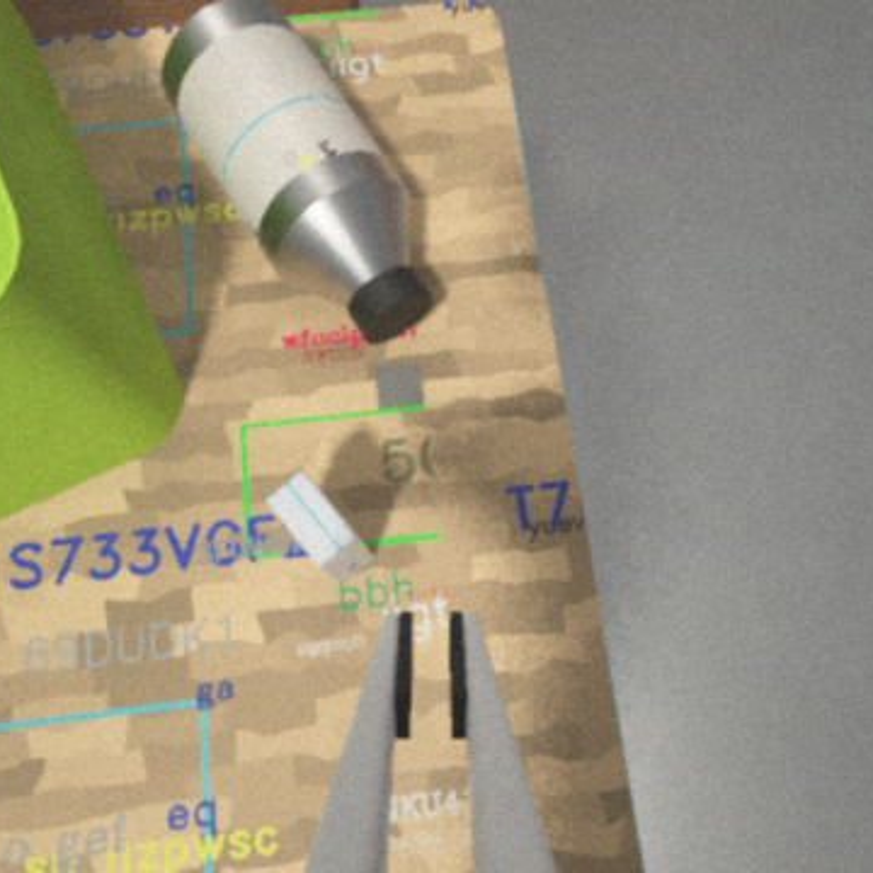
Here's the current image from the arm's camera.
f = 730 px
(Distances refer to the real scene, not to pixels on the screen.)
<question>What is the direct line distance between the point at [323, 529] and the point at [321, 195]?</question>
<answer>117 millimeters</answer>
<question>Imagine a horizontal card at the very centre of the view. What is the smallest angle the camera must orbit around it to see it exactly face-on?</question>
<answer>15°</answer>
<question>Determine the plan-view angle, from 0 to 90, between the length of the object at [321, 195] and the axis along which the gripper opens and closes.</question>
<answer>58°</answer>
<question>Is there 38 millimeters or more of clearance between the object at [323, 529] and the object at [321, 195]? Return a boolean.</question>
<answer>True</answer>
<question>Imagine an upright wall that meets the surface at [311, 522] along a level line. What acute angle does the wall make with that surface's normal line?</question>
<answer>0°</answer>
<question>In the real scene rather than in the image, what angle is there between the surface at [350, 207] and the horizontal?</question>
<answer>33°</answer>
